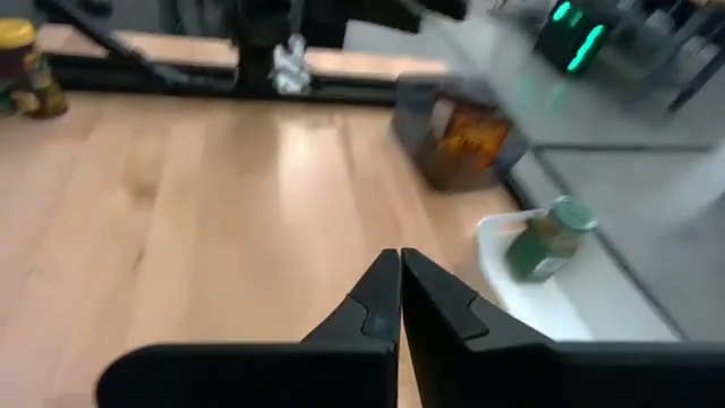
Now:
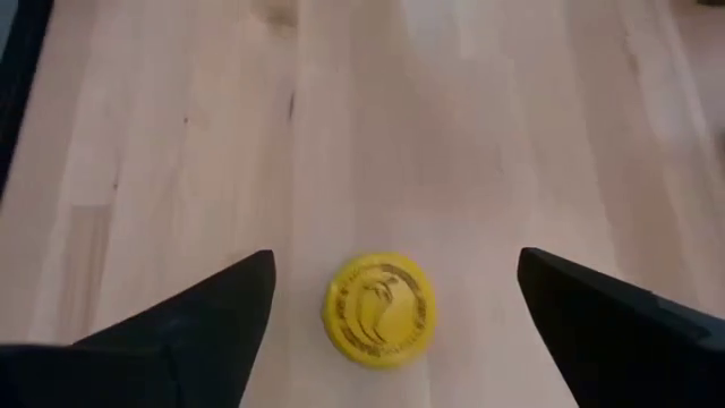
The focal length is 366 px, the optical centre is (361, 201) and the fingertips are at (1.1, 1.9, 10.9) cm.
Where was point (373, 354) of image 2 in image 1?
out of view
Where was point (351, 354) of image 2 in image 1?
out of view
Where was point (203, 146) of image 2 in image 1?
[42, 297]
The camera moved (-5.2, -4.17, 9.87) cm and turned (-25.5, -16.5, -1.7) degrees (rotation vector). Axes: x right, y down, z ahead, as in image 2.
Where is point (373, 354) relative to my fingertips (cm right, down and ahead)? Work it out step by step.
Same point in image 1: out of view, so can't triangulate
Depth by eye ~ 14.8 cm
Right of the camera = (x - centre x) * depth / focal length = (373 - 361) * 14.8 / 366 = 0.5 cm
Down from the camera = (y - centre y) * depth / focal length = (354 - 201) * 14.8 / 366 = 6.2 cm
Offset = (right, down, depth) - fingertips = (0.5, 6.2, 14.8) - (1.1, 1.9, 10.9) = (-0.6, 4.3, 3.9) cm
Would closing now pinch that exact spot? no
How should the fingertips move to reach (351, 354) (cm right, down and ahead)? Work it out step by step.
Same point in image 1: out of view, so can't triangulate
Depth by eye ~ 14.9 cm
Right of the camera = (x - centre x) * depth / focal length = (351 - 361) * 14.9 / 366 = -0.4 cm
Down from the camera = (y - centre y) * depth / focal length = (354 - 201) * 14.9 / 366 = 6.2 cm
Offset = (right, down, depth) - fingertips = (-0.4, 6.2, 14.9) - (1.1, 1.9, 10.9) = (-1.5, 4.3, 4.0) cm
Would closing now pinch that exact spot? no
